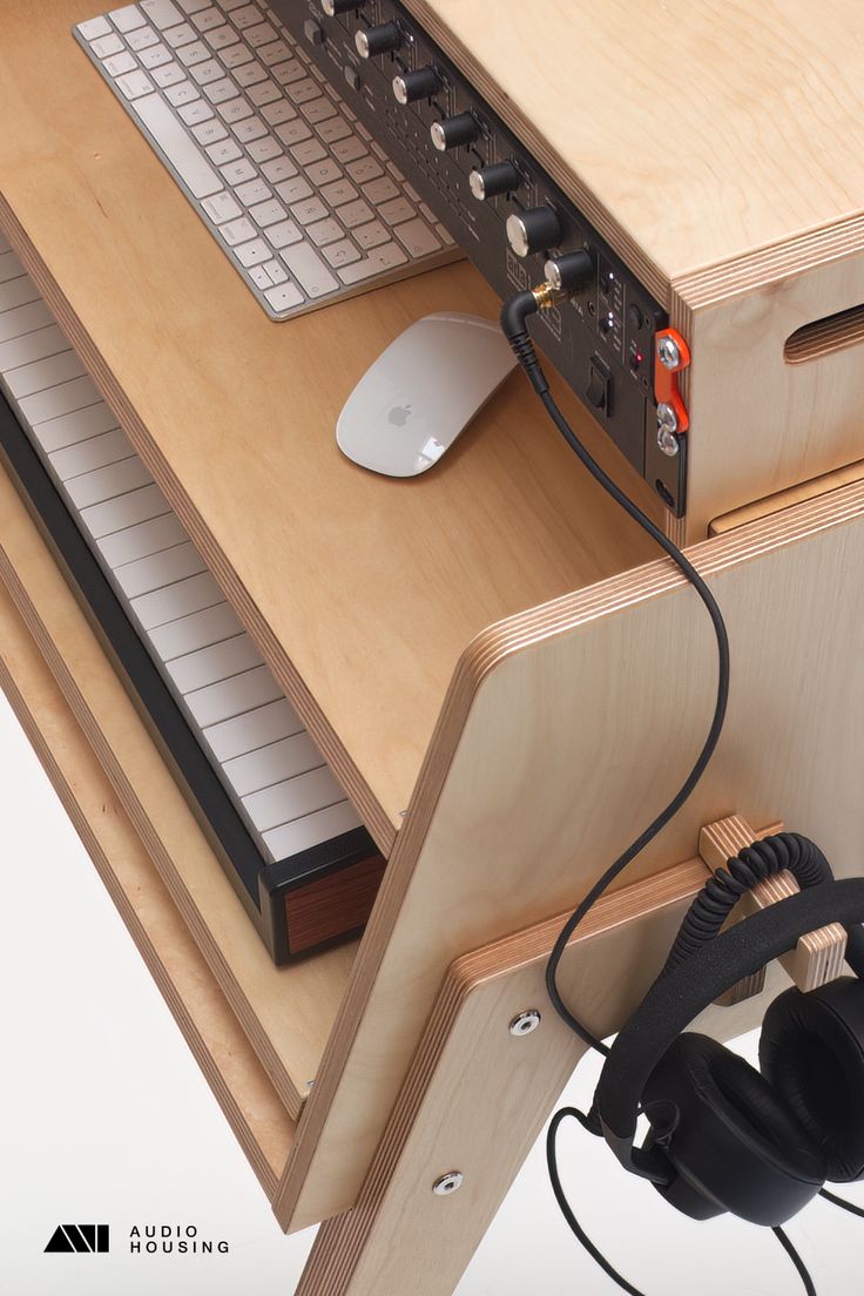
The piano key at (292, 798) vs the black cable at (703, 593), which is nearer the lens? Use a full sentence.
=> Of the piano key at (292, 798) and the black cable at (703, 593), the lower depth value goes to the black cable.
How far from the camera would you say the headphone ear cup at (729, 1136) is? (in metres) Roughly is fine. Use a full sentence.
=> The estimated depth of the headphone ear cup at (729, 1136) from the camera is 1.2m.
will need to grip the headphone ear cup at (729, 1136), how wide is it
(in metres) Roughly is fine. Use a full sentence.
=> The real width of the headphone ear cup at (729, 1136) is roughly 0.1m.
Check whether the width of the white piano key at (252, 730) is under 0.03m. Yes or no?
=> yes
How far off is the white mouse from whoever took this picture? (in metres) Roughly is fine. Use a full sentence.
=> Seen from the camera, the white mouse lies at a depth of 1.4m.
